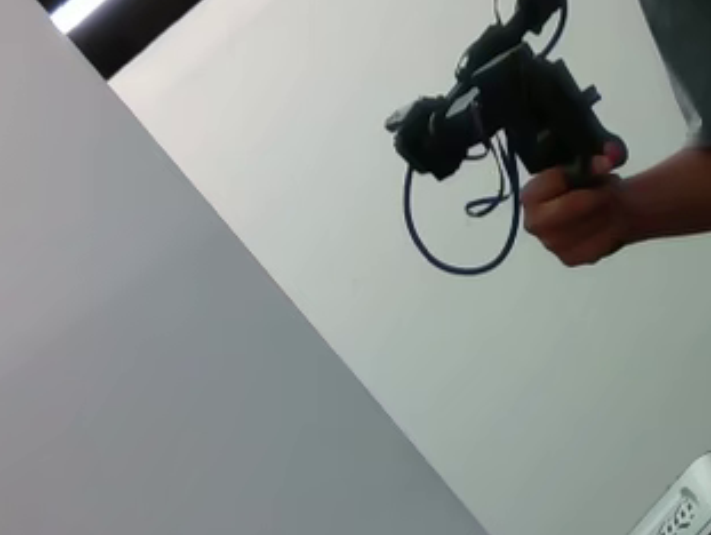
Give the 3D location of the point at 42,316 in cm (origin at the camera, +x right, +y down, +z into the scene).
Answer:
(-19.0, 3.1, 87.4)

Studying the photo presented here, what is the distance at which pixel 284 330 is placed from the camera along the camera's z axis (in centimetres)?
84.9

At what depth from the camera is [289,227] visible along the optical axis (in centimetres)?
283.1

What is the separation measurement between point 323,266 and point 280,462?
1952mm

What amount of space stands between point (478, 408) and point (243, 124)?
837mm

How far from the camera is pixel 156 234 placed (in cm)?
88.4

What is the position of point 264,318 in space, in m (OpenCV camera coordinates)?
(-0.055, 0.031, 0.854)

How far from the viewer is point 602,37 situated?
282.1 centimetres

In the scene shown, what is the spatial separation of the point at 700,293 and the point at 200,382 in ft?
6.10

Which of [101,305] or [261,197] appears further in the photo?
[261,197]

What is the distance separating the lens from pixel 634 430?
2.48 metres

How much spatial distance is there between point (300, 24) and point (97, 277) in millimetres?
2245

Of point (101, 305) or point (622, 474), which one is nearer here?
point (101, 305)

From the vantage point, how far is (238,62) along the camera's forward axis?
3.06m

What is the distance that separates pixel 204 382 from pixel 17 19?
0.29 metres

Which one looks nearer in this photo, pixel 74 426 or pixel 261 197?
pixel 74 426

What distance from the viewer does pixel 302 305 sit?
8.981 feet

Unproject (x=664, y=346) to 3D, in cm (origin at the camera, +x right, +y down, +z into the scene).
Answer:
(56.8, 14.5, 252.7)

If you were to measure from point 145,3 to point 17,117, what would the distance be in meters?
3.34

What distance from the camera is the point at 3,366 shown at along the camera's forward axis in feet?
2.84

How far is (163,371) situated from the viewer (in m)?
0.85
